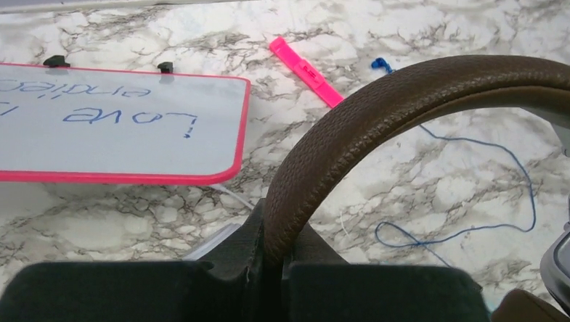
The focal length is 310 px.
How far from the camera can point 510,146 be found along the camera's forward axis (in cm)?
50.2

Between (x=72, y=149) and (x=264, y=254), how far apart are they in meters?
0.216

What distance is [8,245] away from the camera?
414 mm

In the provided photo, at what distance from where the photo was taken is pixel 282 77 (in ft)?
1.659

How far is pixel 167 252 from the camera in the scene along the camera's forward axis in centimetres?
42.4

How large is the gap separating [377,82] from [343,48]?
476 mm

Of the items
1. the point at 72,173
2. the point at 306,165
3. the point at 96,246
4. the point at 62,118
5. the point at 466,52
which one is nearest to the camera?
the point at 306,165

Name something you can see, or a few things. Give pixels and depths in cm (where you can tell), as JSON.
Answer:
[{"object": "pink marker", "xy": [306, 71], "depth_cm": 49.8}, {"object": "thin blue cord", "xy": [463, 233]}, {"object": "pink-framed whiteboard", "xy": [110, 122], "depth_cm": 29.0}]

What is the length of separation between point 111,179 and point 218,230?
0.243 m

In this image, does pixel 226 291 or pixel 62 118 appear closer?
pixel 226 291

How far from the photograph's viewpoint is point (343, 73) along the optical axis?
51.5cm

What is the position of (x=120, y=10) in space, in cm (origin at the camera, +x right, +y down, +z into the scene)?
(-26.5, -24.4, 51.8)

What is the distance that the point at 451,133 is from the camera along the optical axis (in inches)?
19.71

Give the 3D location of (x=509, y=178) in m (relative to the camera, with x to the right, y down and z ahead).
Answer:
(0.361, 0.027, 0.487)

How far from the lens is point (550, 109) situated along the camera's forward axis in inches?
3.38

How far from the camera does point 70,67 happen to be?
0.486 metres

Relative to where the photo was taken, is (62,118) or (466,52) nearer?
(62,118)

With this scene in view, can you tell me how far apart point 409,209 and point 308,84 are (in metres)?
0.247
